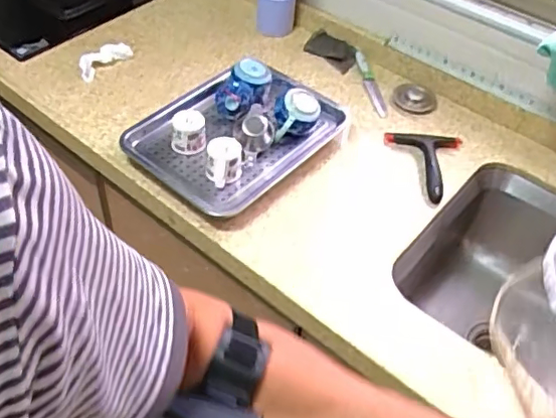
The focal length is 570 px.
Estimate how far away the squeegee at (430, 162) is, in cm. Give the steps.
Opposite edges: (384, 142), (462, 142)
Actual span: about 13.7 cm
Apparent span = 462 - 384 = 78 px
Depth = focal length * actual span / apparent span = 570 * 13.7 / 78 = 100.1 cm
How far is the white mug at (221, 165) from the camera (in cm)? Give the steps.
Opposite edges: (222, 136), (222, 188)
Actual span: about 8.5 cm
Apparent span = 188 - 136 = 52 px
Depth = focal length * actual span / apparent span = 570 * 8.5 / 52 = 93.2 cm
